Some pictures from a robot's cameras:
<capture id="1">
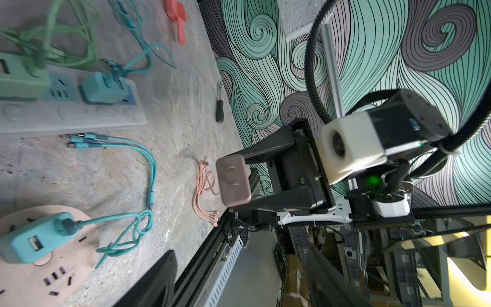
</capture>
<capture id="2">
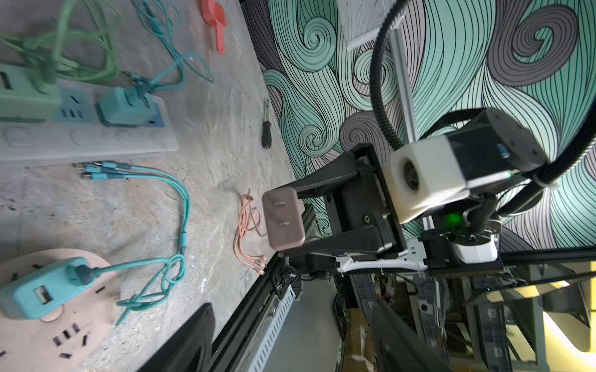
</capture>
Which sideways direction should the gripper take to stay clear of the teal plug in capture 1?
right
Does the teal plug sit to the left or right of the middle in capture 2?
left
